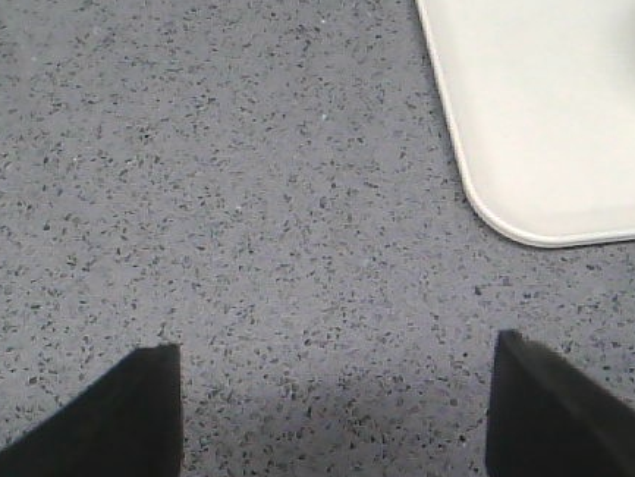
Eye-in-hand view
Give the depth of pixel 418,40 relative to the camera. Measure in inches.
Approx. 14.0in.
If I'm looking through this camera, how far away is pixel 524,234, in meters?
Approx. 0.299m.
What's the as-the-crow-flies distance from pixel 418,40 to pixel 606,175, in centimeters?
Approx. 11.1cm.
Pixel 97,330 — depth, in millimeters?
Approx. 283mm.
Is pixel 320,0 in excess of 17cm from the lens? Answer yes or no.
Yes.
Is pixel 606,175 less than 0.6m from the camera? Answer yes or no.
Yes.
